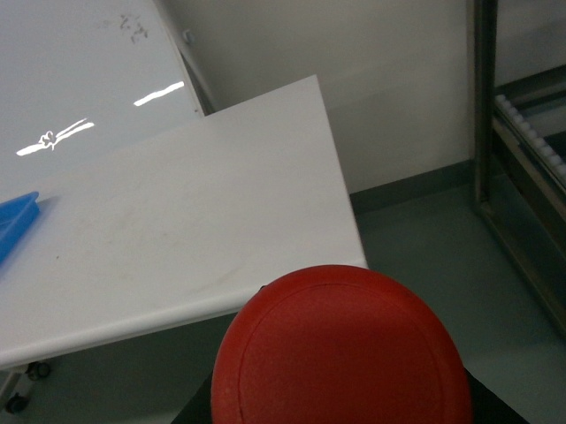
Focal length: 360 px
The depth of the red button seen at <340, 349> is 6.5 centimeters.
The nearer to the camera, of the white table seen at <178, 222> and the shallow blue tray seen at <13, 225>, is the white table.
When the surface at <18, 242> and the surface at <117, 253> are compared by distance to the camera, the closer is the surface at <117, 253>.
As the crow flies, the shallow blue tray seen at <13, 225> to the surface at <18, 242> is 3.3 centimeters.
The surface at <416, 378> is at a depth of 6.3 centimeters.
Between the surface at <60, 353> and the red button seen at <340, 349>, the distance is 47.0 centimeters.
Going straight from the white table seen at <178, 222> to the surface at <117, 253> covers 9.7 centimeters.
